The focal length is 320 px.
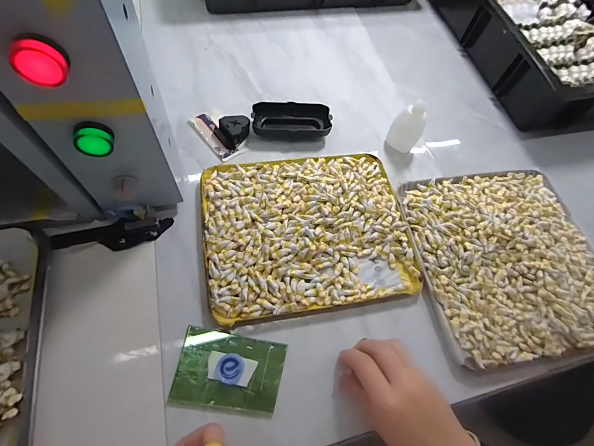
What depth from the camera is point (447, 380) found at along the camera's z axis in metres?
0.328

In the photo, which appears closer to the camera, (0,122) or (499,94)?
(0,122)

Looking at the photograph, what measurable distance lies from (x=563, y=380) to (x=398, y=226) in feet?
3.482

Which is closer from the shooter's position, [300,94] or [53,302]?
[53,302]

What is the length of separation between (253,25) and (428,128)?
0.355 metres

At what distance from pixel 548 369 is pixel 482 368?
0.269 ft

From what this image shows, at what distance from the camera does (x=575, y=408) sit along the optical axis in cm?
96.0

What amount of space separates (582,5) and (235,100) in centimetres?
68.2

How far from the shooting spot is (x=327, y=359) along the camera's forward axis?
1.080ft

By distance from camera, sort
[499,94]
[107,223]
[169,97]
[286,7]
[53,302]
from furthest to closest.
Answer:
[286,7], [499,94], [169,97], [107,223], [53,302]

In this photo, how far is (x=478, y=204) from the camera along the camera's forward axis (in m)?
0.407

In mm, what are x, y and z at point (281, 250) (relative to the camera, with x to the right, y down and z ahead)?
(-17, 31, 352)

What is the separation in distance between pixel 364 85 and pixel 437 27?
239 millimetres

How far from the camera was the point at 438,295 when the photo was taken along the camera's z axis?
35.7 cm

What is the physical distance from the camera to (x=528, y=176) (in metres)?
0.451

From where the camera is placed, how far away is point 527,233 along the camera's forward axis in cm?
38.3

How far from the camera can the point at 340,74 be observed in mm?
531

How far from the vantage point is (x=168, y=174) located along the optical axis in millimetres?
331

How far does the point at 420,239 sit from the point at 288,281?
17.3cm

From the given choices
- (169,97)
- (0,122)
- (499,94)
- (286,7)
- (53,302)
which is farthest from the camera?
(286,7)

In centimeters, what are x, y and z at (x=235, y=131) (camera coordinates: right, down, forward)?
(-8.3, -12.4, 42.7)

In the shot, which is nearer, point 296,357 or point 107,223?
point 296,357

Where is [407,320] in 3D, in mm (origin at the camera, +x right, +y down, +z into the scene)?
(124, 109, 353)
